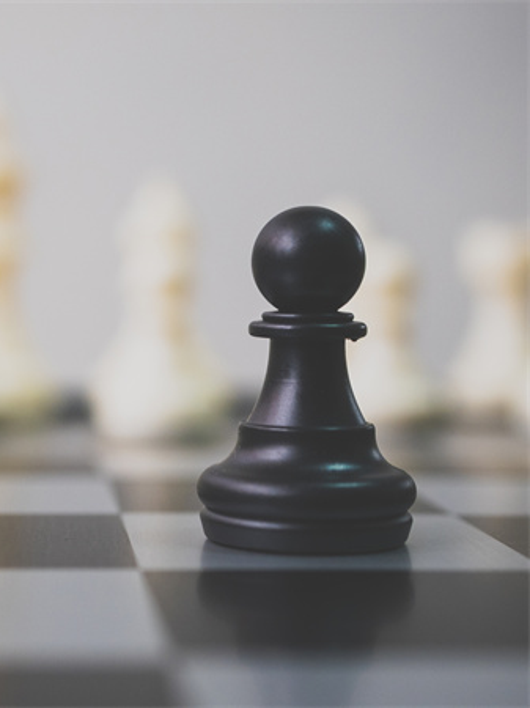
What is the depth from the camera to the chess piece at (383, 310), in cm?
39.7
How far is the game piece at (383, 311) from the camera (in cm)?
39.7
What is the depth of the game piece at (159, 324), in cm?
39.2
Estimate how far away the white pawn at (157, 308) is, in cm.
39.2
